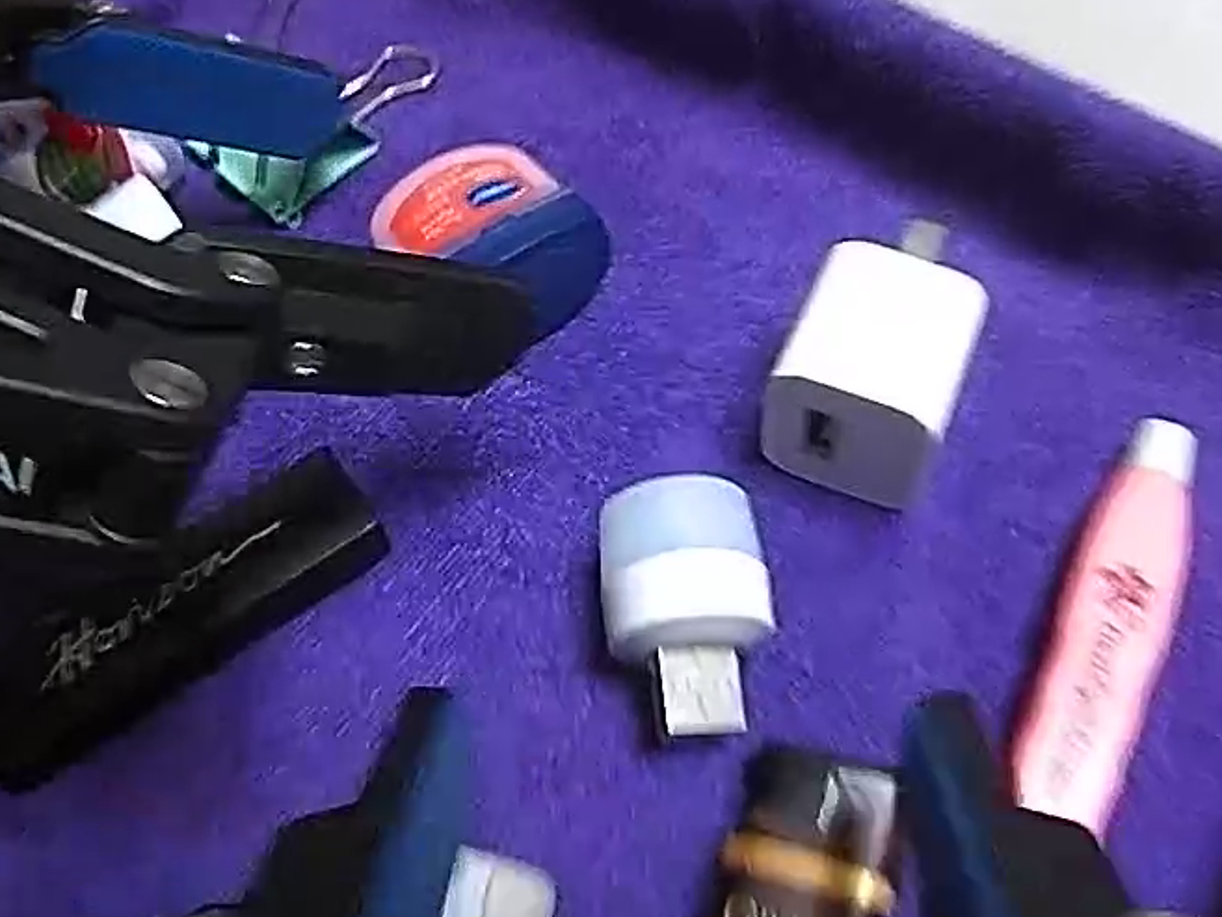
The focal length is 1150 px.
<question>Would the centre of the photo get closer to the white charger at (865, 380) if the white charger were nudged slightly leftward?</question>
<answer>yes</answer>
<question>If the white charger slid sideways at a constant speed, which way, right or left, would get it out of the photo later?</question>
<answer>left</answer>
